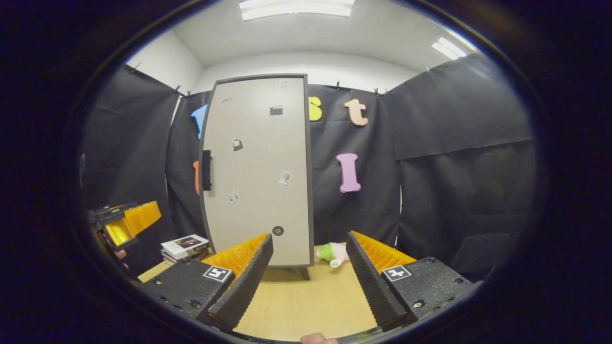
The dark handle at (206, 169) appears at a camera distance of 0.424 m.
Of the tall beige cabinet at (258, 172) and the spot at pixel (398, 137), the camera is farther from the spot at pixel (398, 137).
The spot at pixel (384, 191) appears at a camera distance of 1.085 m.
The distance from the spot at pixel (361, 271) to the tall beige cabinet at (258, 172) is 0.443 m.
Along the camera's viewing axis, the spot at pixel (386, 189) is 1.083 m out.
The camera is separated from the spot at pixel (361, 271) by 0.097 m.
